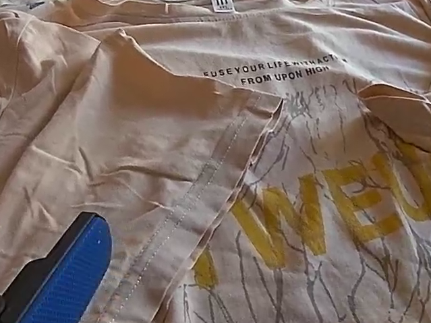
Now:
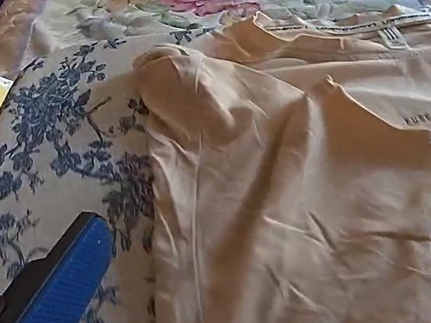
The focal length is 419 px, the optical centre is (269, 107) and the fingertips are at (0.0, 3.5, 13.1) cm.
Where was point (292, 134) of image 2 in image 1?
[80, 81]
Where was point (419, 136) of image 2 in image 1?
[203, 85]
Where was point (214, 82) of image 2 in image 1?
[34, 40]
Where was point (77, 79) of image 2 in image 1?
out of view
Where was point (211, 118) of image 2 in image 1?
[24, 69]
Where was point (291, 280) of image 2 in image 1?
[43, 202]
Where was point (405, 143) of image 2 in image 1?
[188, 91]
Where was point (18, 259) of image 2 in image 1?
out of view
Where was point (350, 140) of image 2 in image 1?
[134, 88]
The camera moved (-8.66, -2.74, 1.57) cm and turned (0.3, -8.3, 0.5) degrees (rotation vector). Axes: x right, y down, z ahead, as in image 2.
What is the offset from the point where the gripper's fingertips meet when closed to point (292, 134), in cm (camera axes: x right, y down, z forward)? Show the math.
In image 1: (80, 81)
Lens distortion: too large to triangulate
Depth by eye: about 21.9 cm
Right of the camera = (x - centre x) * depth / focal length = (292 - 269) * 21.9 / 419 = 1.2 cm
Down from the camera = (y - centre y) * depth / focal length = (134 - 107) * 21.9 / 419 = 1.4 cm
Offset = (right, down, depth) - fingertips = (1.2, 1.4, 21.9) - (0.0, 3.5, 13.1) = (1.2, -2.1, 8.8) cm
Between the fingers? no
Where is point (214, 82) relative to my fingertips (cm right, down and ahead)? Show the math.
In image 1: (34, 40)
Lens distortion: too large to triangulate
Depth by eye: about 24.9 cm
Right of the camera = (x - centre x) * depth / focal length = (214 - 269) * 24.9 / 419 = -3.3 cm
Down from the camera = (y - centre y) * depth / focal length = (82 - 107) * 24.9 / 419 = -1.5 cm
Offset = (right, down, depth) - fingertips = (-3.3, -1.5, 24.9) - (0.0, 3.5, 13.1) = (-3.3, -5.0, 11.8) cm
Between the fingers? no
